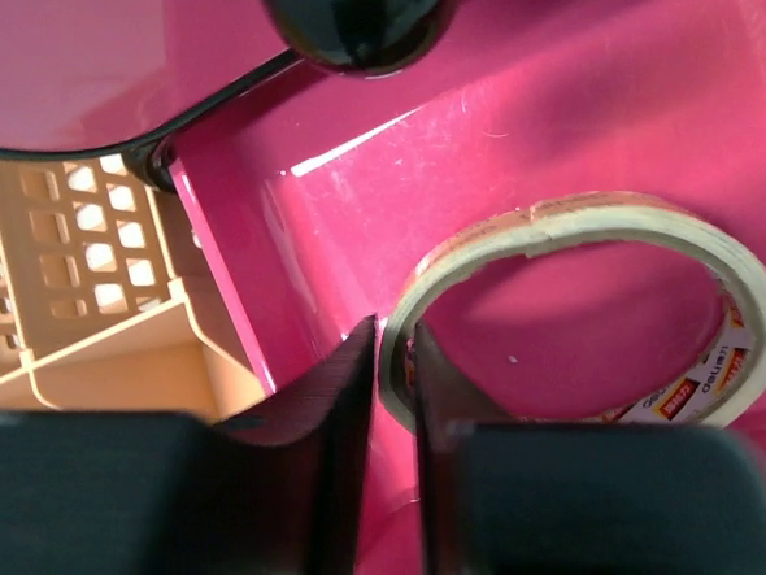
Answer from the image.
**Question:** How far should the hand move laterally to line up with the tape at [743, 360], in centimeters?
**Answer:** Right by 8.7 cm.

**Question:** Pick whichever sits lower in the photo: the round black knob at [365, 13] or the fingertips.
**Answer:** The fingertips.

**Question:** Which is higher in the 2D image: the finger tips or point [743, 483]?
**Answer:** The finger tips.

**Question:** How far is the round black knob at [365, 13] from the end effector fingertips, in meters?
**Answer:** 0.097 m.

